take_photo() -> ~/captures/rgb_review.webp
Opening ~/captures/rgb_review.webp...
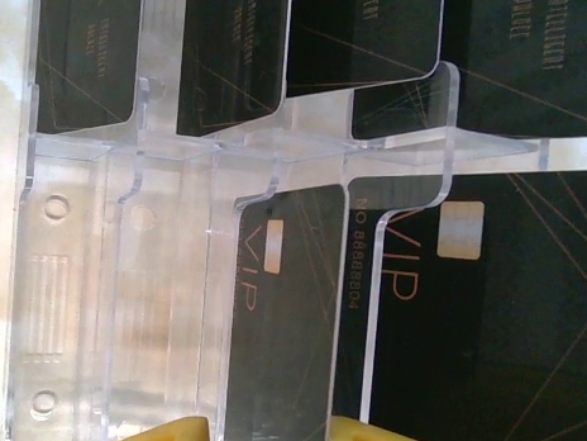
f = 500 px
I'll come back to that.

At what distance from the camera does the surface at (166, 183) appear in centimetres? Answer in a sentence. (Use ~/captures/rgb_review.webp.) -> Judging by eye, the surface at (166, 183) is 16.5cm from the camera.
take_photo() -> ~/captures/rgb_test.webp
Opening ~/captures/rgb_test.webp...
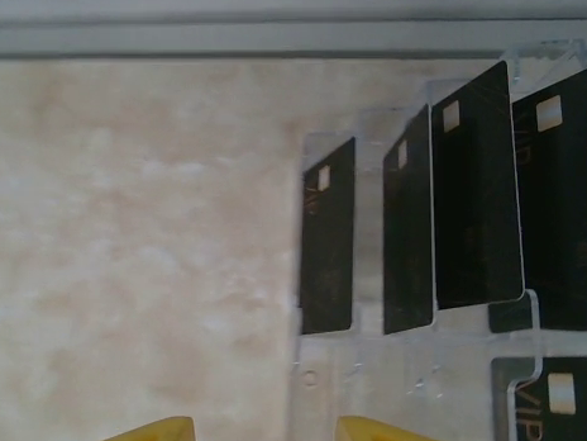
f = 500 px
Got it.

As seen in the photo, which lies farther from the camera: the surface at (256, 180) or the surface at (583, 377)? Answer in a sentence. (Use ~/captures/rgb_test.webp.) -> Of the surface at (256, 180) and the surface at (583, 377), the more distant from the viewpoint is the surface at (256, 180).
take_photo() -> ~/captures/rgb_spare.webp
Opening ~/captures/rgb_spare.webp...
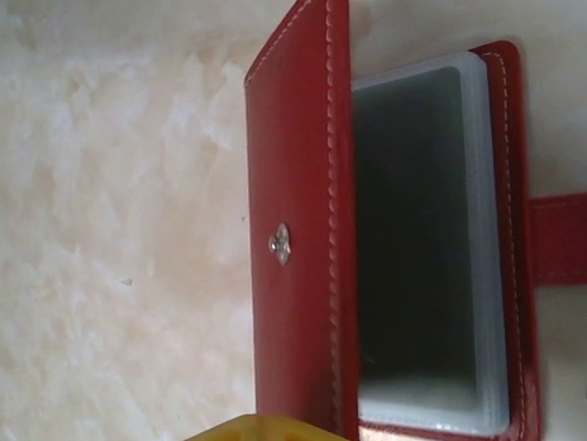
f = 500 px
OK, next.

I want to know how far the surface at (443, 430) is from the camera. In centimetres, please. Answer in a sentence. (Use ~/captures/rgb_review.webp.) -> The z-distance from the camera to the surface at (443, 430) is 9.8cm.
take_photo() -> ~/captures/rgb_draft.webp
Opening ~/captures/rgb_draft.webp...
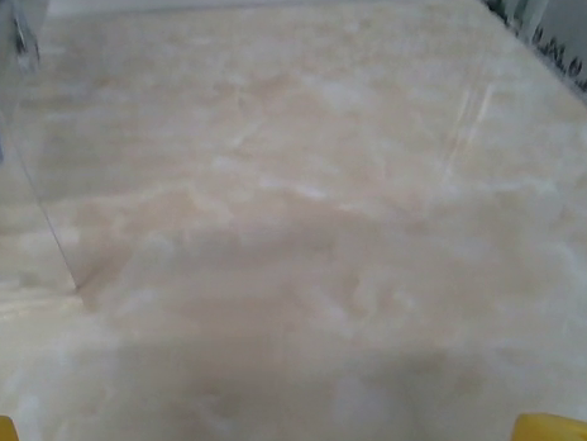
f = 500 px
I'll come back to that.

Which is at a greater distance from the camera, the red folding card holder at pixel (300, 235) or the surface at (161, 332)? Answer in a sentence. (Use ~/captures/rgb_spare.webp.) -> For the red folding card holder at pixel (300, 235) versus the surface at (161, 332), the deeper object is the surface at (161, 332).
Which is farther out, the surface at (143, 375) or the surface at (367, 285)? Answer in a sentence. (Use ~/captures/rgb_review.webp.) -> Between the surface at (143, 375) and the surface at (367, 285), the more distant from the lens is the surface at (143, 375).
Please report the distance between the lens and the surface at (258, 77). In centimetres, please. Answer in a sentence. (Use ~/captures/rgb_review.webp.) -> The distance between the camera and the surface at (258, 77) comes out to 11.0cm.
